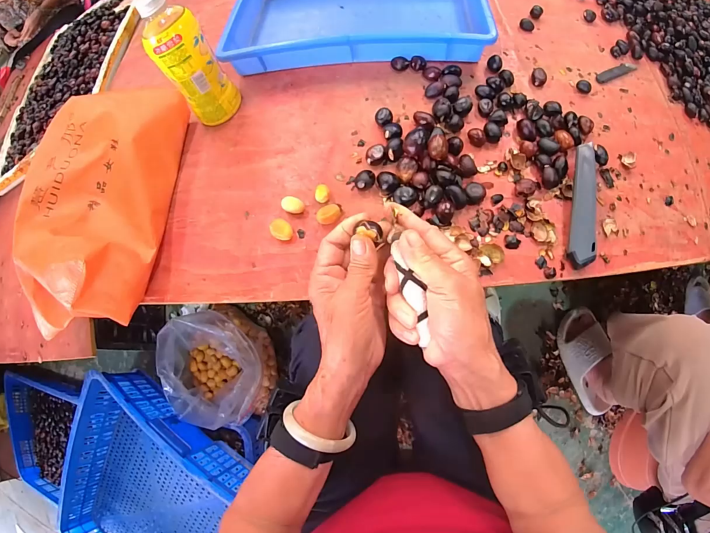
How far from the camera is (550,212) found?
35.3 cm

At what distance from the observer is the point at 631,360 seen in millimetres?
359

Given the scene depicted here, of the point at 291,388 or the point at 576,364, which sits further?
the point at 576,364

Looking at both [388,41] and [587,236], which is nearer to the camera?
[587,236]

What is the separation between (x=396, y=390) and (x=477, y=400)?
0.139 m

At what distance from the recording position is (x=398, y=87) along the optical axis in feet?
1.344

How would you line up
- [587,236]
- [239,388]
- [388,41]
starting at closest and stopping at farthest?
[587,236] → [388,41] → [239,388]

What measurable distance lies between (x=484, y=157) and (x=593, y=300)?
0.535m

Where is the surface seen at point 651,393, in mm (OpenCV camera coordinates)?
(365, 167, 316)

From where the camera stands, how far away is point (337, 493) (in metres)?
0.335

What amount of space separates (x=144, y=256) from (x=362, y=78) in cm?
34.6

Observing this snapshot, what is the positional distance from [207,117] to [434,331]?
14.86 inches

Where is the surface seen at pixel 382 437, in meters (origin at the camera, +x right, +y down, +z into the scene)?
(0.027, 0.193, 0.374)

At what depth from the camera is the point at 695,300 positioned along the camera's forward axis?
2.007ft

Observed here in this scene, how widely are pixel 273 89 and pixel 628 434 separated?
0.965 meters

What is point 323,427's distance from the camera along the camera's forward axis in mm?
284

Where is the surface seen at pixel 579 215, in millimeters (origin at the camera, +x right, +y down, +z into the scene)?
(242, -55, 333)

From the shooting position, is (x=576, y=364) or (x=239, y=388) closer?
(x=239, y=388)

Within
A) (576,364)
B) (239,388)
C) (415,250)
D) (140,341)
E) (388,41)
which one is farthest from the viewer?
(140,341)

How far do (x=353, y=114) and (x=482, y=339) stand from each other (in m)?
0.303

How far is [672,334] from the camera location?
0.279m

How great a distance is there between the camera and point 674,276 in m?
0.625

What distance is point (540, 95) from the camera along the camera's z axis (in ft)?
1.278
